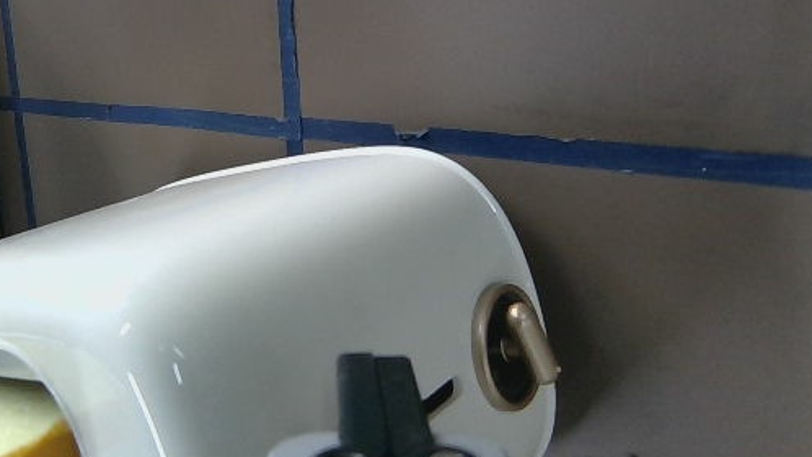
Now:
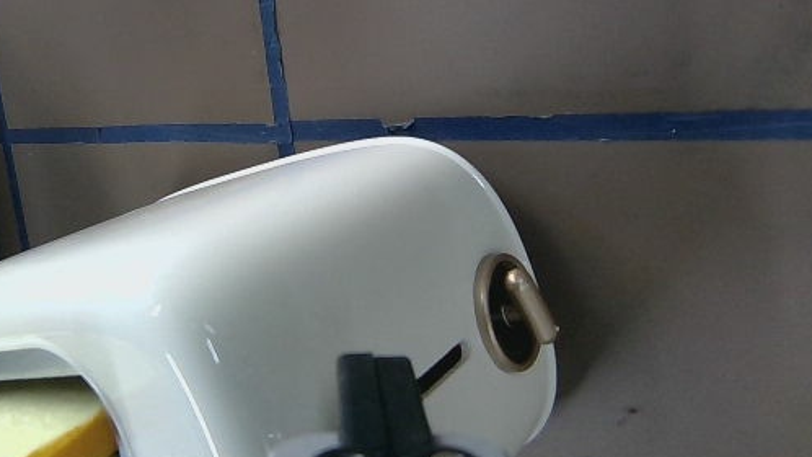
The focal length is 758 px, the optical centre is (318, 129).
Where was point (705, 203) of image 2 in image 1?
[731, 249]
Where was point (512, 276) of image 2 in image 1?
[515, 311]
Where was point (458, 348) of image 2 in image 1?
[450, 384]
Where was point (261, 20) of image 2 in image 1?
[278, 10]
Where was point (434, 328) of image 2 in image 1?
[425, 363]
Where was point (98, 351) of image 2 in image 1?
[62, 361]
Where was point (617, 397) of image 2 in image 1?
[617, 440]
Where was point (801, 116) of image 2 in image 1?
out of view
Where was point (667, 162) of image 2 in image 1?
[694, 201]
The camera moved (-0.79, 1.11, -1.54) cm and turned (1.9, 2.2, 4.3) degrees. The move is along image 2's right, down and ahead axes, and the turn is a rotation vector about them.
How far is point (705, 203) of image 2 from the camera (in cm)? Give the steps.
Same point in image 1: (731, 249)
Lens distortion: small
With the camera's turn undone = (731, 249) rotated by (-1.9, -2.2, -4.3) degrees = (705, 242)
Parallax in y = 242 − 203 = 39 px
Pixels from centre = 242 − 129 = 113 px
Depth = (focal length × move down − pixels from centre × move ahead) / parallax = (758 × 1.11 − 113 × (-1.54)) / 39 = (841.38 − (-174.02)) / 39 = 1015.4 / 39 = 26.0 cm
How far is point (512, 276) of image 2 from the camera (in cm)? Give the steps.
Same point in image 1: (515, 311)
Lens distortion: small
With the camera's turn undone = (515, 311) rotated by (-1.9, -2.2, -4.3) degrees = (500, 322)
Parallax in y = 322 − 276 = 46 px
Pixels from centre = 322 − 129 = 193 px
Depth = (focal length × move down − pixels from centre × move ahead) / parallax = (758 × 1.11 − 193 × (-1.54)) / 46 = (841.38 − (-297.22)) / 46 = 1138.6 / 46 = 24.8 cm
